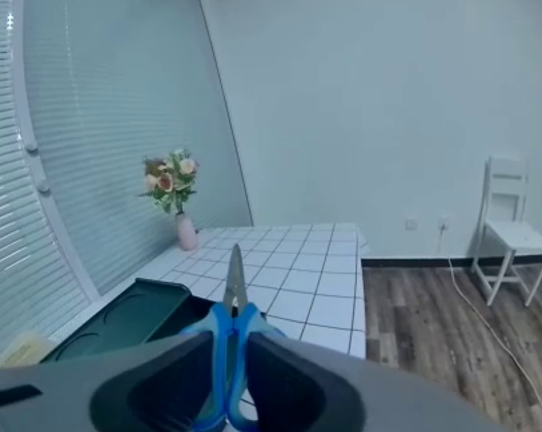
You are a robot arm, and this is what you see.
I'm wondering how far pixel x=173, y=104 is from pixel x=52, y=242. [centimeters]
It's about 73.6 cm.

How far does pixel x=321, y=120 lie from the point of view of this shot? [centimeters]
Close to 127.3 cm.

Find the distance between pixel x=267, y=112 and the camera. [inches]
Its depth is about 50.4 in.

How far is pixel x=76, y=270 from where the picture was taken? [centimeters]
Depth: 37.0 cm.

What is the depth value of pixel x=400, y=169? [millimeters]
Maybe 1286 mm.

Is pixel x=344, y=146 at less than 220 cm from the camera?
yes

